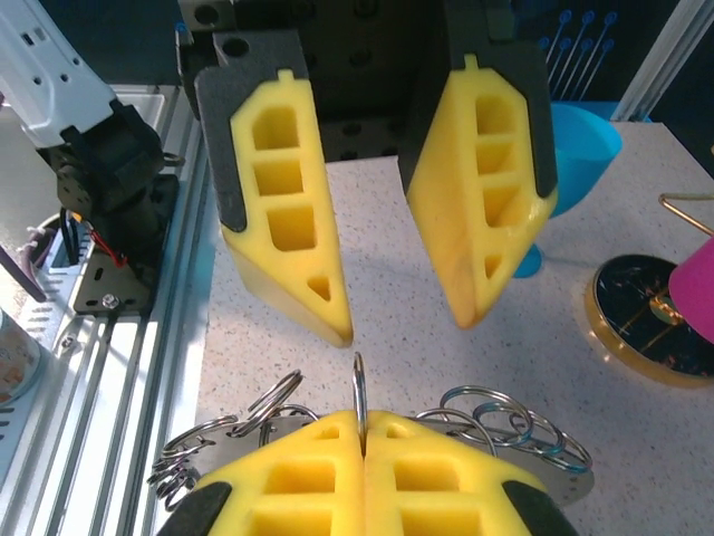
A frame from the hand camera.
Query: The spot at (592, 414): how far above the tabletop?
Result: 0.000 meters
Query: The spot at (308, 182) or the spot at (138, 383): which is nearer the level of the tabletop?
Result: the spot at (138, 383)
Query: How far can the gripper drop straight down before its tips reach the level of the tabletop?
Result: 0.282 meters
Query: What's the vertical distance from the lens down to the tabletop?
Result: 0.376 meters
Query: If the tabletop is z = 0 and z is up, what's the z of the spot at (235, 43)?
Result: 0.324 meters
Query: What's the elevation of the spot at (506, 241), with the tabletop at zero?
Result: 0.297 meters
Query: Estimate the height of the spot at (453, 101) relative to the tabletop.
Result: 0.318 meters
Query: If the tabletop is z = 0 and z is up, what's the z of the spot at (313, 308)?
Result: 0.291 meters
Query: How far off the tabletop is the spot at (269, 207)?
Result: 0.305 meters
